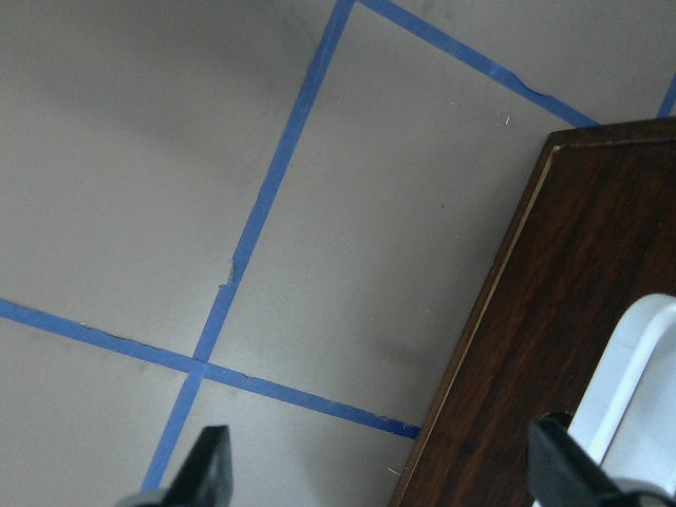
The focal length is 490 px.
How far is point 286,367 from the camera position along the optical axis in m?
0.315

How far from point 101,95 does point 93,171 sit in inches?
1.64

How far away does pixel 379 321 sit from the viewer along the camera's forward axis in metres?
0.325

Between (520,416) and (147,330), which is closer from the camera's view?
(520,416)

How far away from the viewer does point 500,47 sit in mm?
313

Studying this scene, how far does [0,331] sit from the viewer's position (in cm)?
27.2

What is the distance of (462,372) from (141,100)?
256 mm

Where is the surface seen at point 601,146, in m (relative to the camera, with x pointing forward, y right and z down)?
(0.279, 0.147, -0.060)

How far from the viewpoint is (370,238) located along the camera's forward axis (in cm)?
31.4

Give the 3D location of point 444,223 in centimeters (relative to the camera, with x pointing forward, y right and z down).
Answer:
(32.4, 6.6, -1.8)

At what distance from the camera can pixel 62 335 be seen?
280 millimetres

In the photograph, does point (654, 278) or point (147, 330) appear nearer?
point (654, 278)

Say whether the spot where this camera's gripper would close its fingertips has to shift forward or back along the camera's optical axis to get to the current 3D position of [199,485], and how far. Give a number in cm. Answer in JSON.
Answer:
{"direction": "back", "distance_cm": 4.7}

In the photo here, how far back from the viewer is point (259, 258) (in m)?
0.299

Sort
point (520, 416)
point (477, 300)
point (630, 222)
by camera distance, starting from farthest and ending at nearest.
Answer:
point (477, 300), point (520, 416), point (630, 222)

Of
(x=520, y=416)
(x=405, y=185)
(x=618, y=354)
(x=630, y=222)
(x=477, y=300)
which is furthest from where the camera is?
(x=477, y=300)

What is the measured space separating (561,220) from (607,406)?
5.54 inches

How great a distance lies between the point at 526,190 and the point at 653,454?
7.52 inches

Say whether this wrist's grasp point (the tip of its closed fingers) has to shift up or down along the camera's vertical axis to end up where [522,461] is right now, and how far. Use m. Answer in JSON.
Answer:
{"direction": "down", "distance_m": 0.047}

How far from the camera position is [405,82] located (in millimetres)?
302

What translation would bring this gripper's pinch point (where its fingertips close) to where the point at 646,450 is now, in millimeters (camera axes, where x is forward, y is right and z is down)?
(21, 102, 14)

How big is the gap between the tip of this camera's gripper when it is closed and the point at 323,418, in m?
0.177

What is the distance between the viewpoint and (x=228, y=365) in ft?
1.004

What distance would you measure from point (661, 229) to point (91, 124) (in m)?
0.292

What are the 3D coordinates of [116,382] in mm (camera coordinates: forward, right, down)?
(292, -136, 79)

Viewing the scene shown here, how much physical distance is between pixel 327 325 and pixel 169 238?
0.112m

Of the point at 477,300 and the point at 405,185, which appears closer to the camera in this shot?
the point at 405,185
